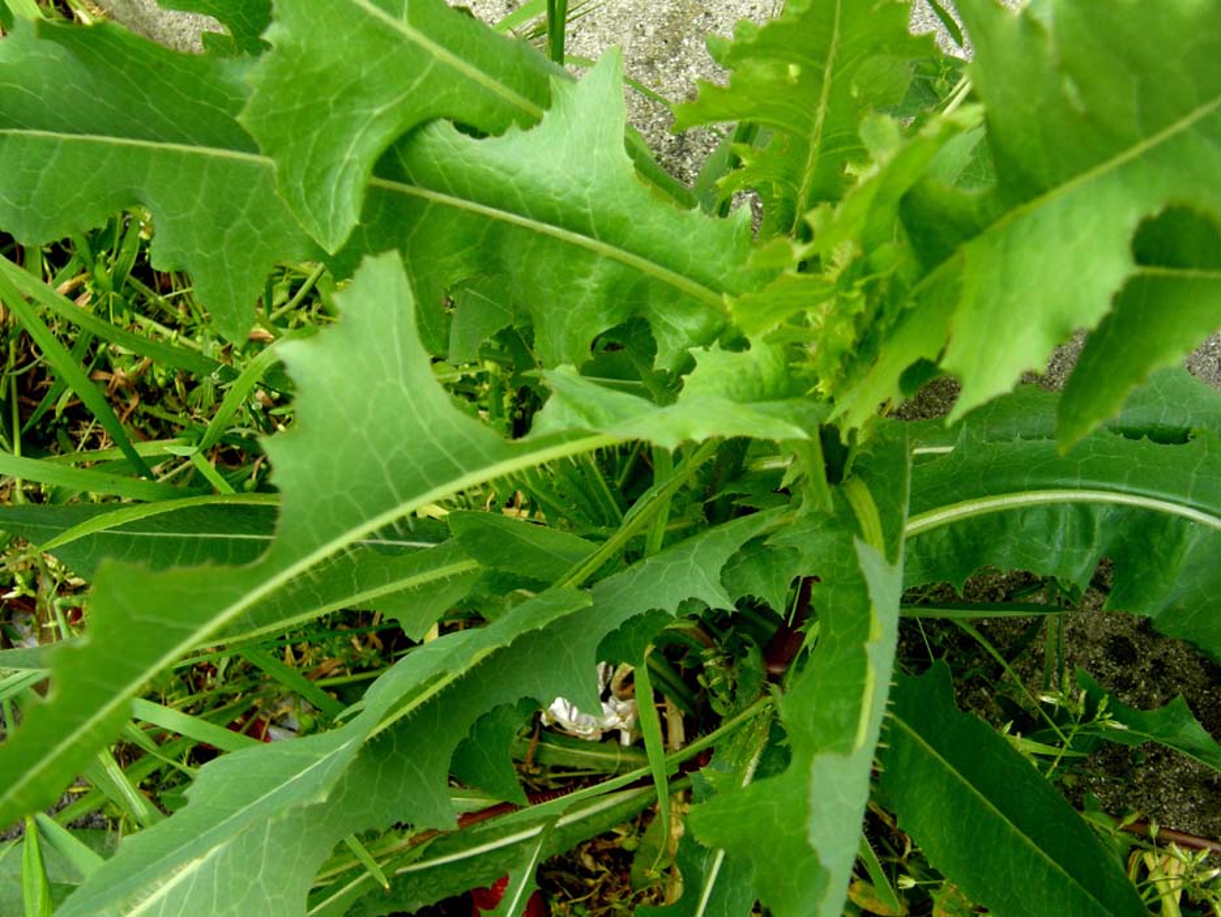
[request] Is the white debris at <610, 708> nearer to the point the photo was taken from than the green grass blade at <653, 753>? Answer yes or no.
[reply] no
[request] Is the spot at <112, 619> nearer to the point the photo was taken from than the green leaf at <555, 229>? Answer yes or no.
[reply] yes
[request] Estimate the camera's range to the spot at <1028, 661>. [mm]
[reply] Its depth is about 514 millimeters.
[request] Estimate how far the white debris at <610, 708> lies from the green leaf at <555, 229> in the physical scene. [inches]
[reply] roughly 6.9 inches
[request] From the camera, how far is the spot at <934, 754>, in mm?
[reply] Estimated at 433 millimeters.
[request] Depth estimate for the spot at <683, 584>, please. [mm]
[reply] Estimated at 390 millimeters.
